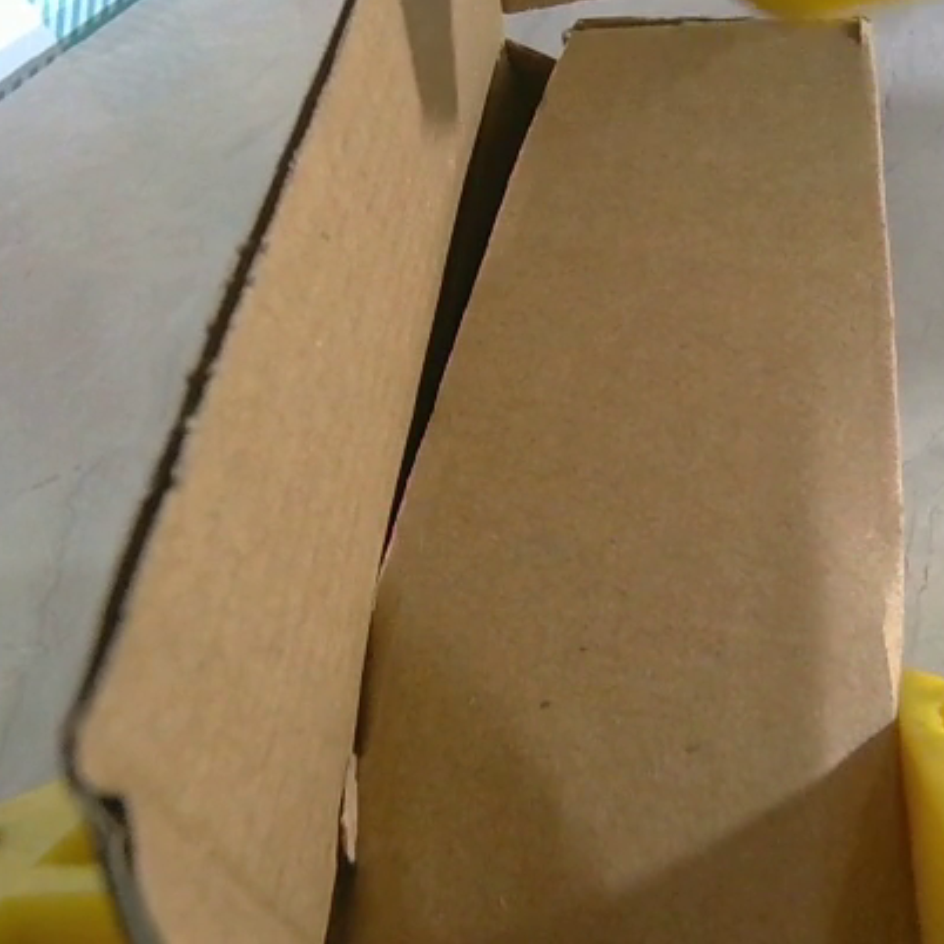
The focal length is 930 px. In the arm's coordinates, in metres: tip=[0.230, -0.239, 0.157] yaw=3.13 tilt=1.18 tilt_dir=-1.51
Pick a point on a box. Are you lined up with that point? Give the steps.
Box: pixel (541, 390)
Going straight down, the gripper lands at: (616, 736)
Offset right in the picture ≈ -0.003 m
Offset up in the picture ≈ 0.029 m
Picture right, in the arm's axes = (cos(yaw), sin(yaw)) = (cos(3.13), sin(3.13)) = (-1.000, 0.012)
Picture up, in the arm's axes = (-sin(yaw), cos(yaw)) = (-0.012, -1.000)
Move = offset right * picture right + offset up * picture up = -0.003 * (-1.000, 0.012) + 0.029 * (-0.012, -1.000) = (0.003, -0.029) m
Target = tip + move = (0.230, -0.239) + (0.003, -0.029) = (0.233, -0.268) m
Length of the move = sqrt(0.003^2 + (-0.029)^2) = 0.029 m
Lined up (within 0.02 m)? 0.029 >= 0.02, so no
